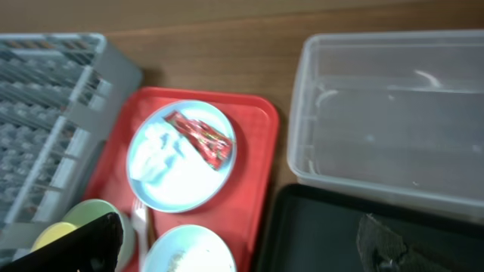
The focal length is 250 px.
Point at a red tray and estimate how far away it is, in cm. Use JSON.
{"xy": [229, 214], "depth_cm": 34.8}
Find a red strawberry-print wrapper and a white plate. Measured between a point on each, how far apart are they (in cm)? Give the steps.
Red strawberry-print wrapper: at (210, 143), depth: about 38.3 cm
White plate: at (172, 195), depth: about 37.9 cm
Difference across the image: about 10.0 cm
Depth difference = 38.3 - 37.9 = 0.4 cm
Total distance = sqrt(difference across the image^2 + depth difference^2) = sqrt(10.0^2 + 0.4^2) = 10.0 cm
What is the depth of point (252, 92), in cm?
41.7
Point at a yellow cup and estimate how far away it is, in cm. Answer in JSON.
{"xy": [57, 230], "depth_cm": 31.2}
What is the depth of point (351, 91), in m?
0.37
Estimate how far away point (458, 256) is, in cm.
26.7
